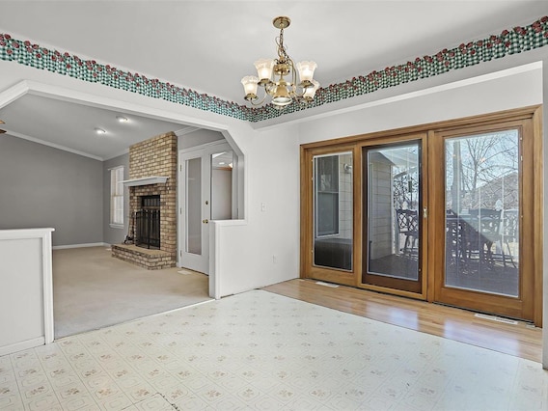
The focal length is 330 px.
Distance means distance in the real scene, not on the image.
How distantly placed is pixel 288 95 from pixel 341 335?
6.95 ft

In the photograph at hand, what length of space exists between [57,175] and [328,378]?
30.1ft

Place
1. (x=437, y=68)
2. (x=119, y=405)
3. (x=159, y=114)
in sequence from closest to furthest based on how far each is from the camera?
1. (x=119, y=405)
2. (x=437, y=68)
3. (x=159, y=114)

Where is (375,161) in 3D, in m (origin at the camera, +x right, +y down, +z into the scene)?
(1.38, -0.60, 4.51)

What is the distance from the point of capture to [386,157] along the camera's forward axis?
173 inches

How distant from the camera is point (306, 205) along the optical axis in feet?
17.2

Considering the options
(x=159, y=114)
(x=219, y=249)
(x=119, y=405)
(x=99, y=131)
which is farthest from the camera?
(x=99, y=131)

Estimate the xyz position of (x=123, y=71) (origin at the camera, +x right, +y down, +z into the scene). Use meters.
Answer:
(-1.48, -1.31, 3.15)

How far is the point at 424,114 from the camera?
3.92 meters

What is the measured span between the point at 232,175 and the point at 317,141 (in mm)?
1407

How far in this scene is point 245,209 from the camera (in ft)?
14.9

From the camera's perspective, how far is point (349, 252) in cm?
477

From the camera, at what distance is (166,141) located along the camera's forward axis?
6380 millimetres

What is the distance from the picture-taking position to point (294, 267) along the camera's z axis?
5.23m

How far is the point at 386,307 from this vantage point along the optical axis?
379 cm

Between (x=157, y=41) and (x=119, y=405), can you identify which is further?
(x=157, y=41)

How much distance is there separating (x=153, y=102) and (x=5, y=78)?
4.10 feet

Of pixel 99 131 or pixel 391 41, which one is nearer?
pixel 391 41

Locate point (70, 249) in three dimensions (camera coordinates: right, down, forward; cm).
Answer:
(-542, 117, 854)

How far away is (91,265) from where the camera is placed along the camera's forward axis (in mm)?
6196

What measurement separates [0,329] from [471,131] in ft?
15.8

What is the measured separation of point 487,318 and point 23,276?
14.2 ft

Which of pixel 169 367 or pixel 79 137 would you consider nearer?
pixel 169 367
